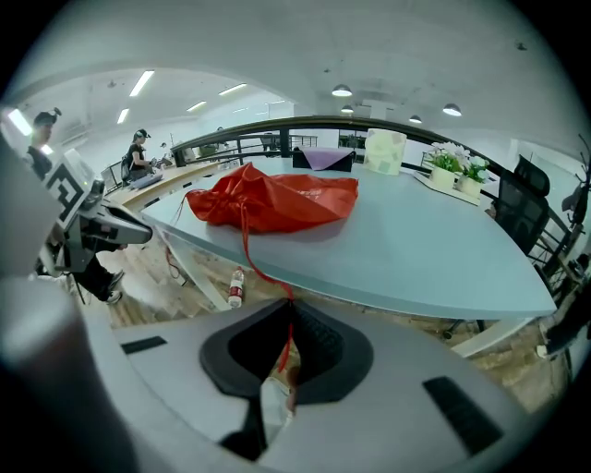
Is point x=400, y=121 farther from the camera than point x=174, y=173?
A: Yes B: No
Answer: A
Please determine whether point x=376, y=286 is closer to the camera than point x=300, y=234.
A: Yes B: No
Answer: A
Depth to point x=181, y=194, please.
A: 28.0 in B: 14.8 in
Answer: B
Is point x=356, y=115 more in the foreground than point x=409, y=177?
A: Yes B: No
Answer: B
